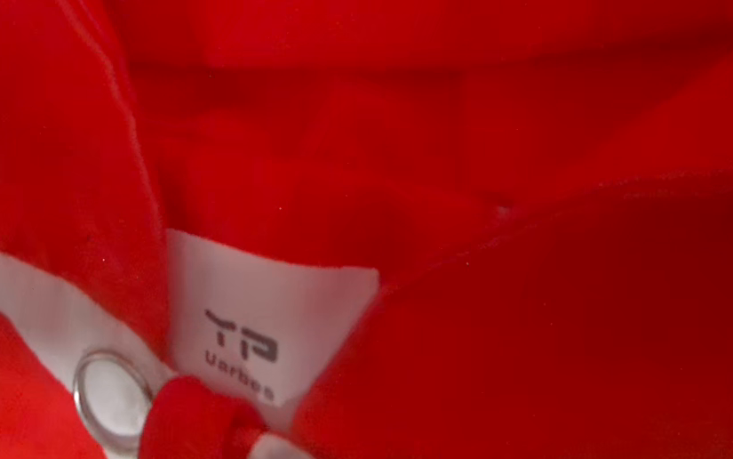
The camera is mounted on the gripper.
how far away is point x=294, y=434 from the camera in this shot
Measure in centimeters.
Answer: Roughly 11.7 centimeters.
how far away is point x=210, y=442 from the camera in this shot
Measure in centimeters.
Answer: Roughly 11.4 centimeters.
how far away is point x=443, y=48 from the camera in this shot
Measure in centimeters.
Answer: Roughly 10.7 centimeters.
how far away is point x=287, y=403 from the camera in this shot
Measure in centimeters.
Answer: Roughly 11.7 centimeters.
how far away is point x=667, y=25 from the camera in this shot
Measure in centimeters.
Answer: Roughly 10.5 centimeters.
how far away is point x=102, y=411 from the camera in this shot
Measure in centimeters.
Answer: Roughly 12.3 centimeters.
